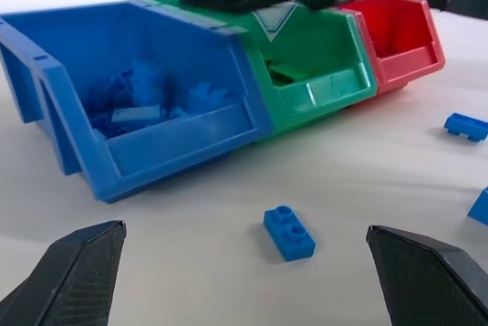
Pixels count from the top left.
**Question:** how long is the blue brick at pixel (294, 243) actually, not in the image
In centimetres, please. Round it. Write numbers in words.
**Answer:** Three centimetres.

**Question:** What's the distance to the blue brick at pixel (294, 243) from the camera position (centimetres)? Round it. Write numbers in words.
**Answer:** Nineteen centimetres.

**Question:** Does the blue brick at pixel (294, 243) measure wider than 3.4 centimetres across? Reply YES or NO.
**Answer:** NO.

